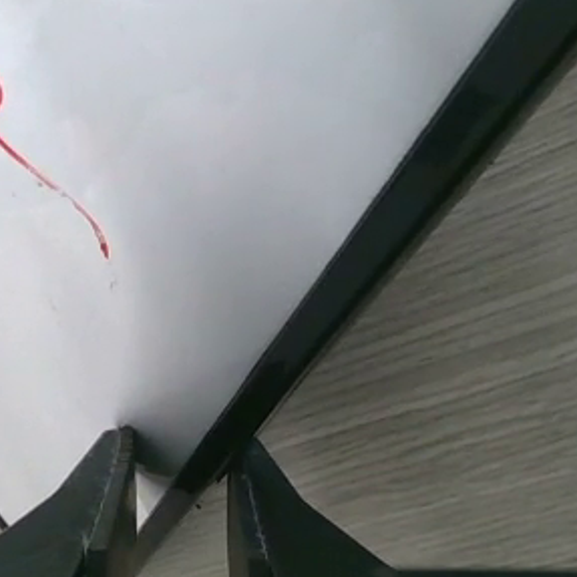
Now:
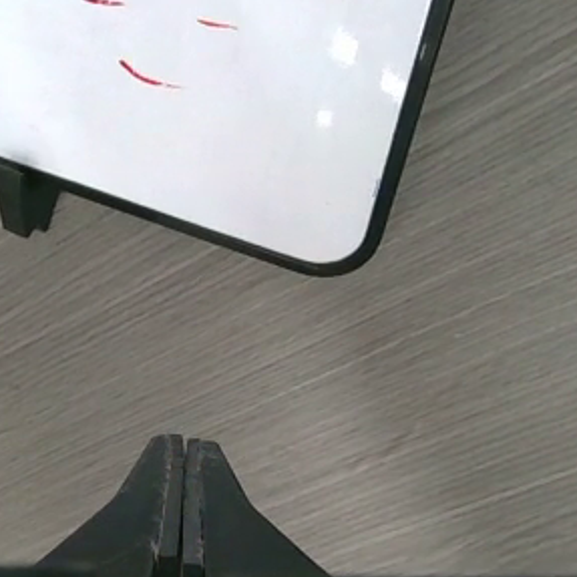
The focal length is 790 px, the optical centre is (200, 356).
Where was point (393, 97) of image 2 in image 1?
moved
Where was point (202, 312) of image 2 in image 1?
hidden
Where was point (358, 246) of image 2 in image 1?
moved
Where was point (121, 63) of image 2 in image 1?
moved
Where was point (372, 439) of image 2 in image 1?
out of view
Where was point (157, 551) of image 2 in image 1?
on the gripper
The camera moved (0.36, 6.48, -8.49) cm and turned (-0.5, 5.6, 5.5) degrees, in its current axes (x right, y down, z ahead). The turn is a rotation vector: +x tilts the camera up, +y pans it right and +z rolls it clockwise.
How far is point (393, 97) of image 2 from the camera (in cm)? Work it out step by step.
Match in image 1: it moved, so can't triangulate
Depth ≈ 24.7 cm
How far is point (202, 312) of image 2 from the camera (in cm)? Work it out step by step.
Match in image 1: hidden, so can't triangulate
Depth ≈ 32.6 cm
